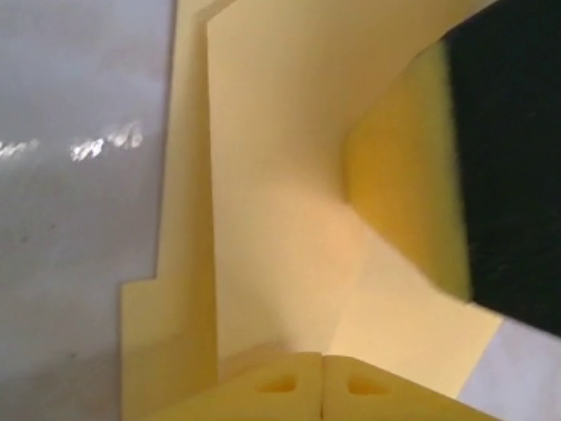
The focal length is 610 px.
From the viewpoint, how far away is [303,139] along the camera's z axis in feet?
0.373

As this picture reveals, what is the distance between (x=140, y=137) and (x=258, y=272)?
3.2cm

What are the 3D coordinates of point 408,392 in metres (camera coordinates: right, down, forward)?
(0.016, 0.023, 0.078)

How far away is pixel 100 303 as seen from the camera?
96 mm

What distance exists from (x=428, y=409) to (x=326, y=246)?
1.94 inches

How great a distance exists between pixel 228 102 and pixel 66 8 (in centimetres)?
3.0

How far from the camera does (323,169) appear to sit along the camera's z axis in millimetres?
117

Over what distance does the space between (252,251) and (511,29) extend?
0.062 m

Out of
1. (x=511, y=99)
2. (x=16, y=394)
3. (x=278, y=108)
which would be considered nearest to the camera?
(x=511, y=99)

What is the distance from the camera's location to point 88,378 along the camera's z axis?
9.5 centimetres

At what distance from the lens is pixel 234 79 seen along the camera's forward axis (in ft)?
0.344

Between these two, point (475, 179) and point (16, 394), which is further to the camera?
point (16, 394)

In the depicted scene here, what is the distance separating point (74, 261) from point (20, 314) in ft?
0.033

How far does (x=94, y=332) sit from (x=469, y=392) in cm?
9.3

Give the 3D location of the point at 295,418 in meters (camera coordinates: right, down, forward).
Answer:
(0.002, 0.024, 0.072)

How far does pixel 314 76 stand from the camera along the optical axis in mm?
114

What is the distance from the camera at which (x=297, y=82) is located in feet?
0.368

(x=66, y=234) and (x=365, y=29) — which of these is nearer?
(x=66, y=234)

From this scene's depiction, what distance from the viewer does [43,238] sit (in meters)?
0.090

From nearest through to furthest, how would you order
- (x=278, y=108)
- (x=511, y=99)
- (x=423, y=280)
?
(x=511, y=99), (x=278, y=108), (x=423, y=280)

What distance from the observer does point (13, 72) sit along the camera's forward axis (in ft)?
0.282

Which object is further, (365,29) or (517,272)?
(365,29)

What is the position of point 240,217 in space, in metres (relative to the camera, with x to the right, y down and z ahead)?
(-0.007, 0.001, 0.108)
